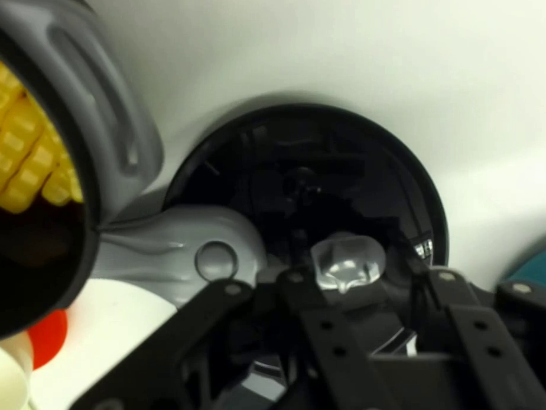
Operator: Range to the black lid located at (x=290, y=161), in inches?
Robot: 7.3 in
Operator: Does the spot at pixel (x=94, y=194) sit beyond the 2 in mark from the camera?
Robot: yes
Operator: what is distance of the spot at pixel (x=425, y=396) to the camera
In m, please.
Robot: 0.086 m
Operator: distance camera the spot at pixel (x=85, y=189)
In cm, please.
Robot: 10.8 cm
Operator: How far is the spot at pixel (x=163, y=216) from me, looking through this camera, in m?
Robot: 0.179 m
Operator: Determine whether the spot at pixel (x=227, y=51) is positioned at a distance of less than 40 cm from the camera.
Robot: yes
